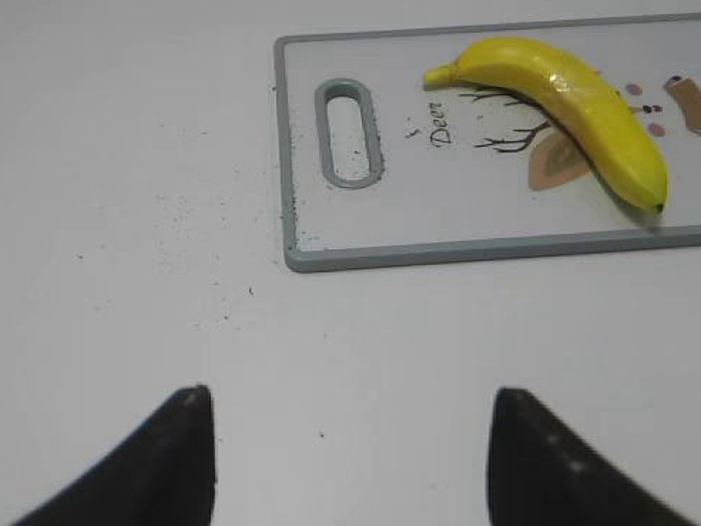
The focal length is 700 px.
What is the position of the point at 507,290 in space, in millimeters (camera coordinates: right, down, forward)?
(92, 16, 409)

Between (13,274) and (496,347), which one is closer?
(496,347)

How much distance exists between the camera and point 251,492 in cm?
33.9

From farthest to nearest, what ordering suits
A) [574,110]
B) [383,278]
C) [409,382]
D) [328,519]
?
[574,110]
[383,278]
[409,382]
[328,519]

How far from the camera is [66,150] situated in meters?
0.491

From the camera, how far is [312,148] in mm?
481

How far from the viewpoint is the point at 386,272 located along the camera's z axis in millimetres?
419

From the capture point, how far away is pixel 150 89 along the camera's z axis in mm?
530

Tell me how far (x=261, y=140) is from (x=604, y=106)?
229 mm

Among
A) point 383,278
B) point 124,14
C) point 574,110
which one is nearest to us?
point 383,278

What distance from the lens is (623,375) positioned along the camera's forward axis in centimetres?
37.4

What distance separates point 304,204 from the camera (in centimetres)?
45.0

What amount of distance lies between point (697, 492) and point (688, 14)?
39.3 cm

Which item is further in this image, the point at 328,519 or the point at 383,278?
the point at 383,278

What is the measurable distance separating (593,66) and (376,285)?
25.7cm

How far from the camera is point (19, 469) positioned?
1.143 feet

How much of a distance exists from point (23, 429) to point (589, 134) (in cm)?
37.3

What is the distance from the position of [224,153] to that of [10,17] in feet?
0.871

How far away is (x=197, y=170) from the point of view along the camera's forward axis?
0.476 meters

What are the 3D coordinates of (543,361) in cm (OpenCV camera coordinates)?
(10.4, 5.3, 38.0)

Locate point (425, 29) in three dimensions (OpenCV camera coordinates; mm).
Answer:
(60, -186, 558)

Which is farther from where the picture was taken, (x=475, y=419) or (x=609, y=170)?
(x=609, y=170)

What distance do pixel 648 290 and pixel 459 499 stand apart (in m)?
0.170
